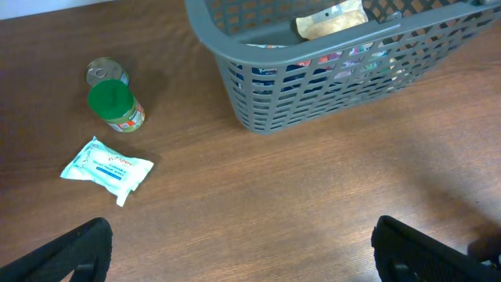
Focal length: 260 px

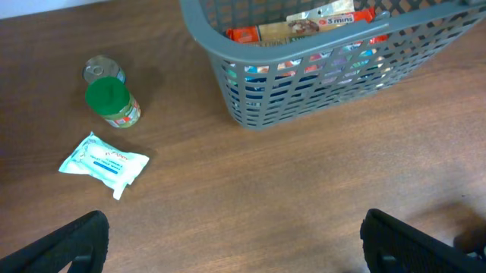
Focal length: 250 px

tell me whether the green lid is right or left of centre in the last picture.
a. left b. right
a
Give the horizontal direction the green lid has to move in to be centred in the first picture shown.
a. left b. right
b
